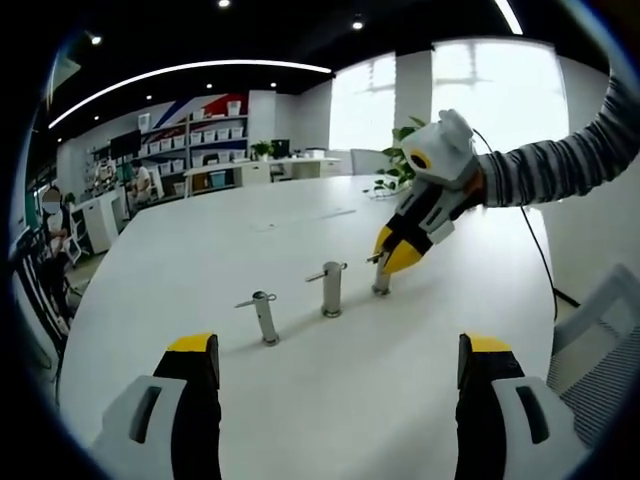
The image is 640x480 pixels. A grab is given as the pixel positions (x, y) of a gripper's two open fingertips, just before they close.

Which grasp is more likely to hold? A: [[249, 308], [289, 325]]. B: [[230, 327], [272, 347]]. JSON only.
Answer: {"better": "A", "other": "slips"}

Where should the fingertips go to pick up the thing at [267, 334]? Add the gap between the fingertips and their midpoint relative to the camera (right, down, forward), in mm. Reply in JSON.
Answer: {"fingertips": [[242, 345], [281, 299]], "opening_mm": 70, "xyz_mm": [-66, 71, 184]}

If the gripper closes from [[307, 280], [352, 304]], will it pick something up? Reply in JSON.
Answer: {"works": true}

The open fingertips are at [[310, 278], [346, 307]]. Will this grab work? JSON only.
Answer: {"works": true}

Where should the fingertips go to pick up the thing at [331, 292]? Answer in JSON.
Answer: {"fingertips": [[297, 307], [351, 277]]}

